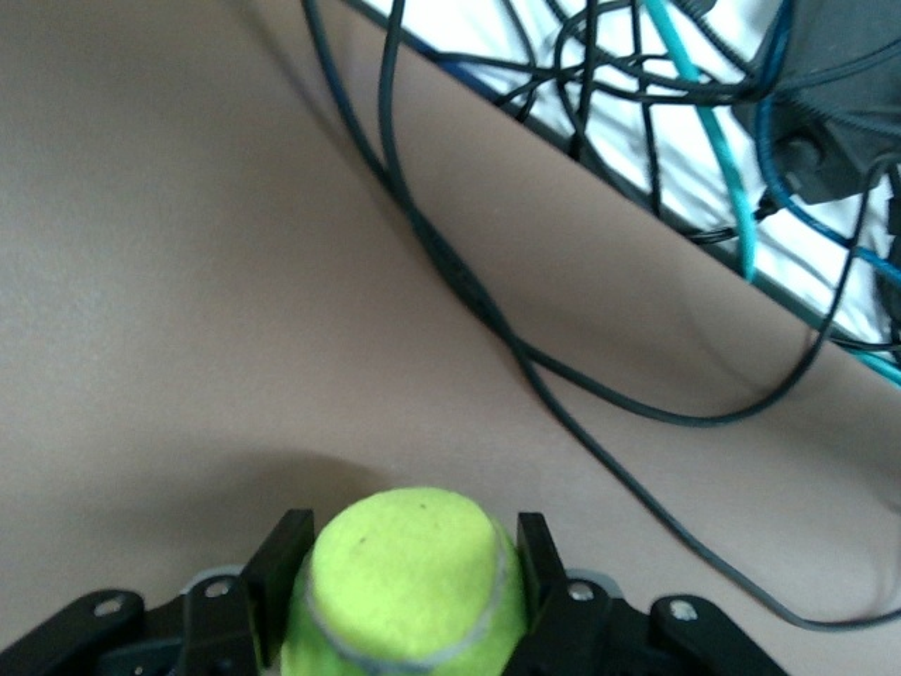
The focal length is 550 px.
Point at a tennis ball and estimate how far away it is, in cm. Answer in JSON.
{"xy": [410, 582], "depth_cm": 12.0}
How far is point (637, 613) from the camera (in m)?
0.11
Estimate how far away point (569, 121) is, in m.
0.23
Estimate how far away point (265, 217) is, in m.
0.17
